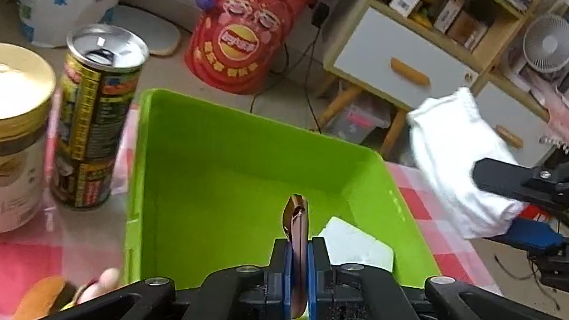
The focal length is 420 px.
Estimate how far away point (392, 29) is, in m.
0.984
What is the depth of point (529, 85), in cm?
122.1
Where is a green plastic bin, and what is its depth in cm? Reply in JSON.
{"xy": [220, 156], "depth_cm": 38.8}
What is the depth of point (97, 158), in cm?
26.1
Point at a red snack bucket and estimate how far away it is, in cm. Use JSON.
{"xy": [248, 28], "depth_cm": 102.4}
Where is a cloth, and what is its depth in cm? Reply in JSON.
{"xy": [460, 156], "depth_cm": 21.6}
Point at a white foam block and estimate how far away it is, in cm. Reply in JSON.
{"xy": [357, 246], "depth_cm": 35.9}
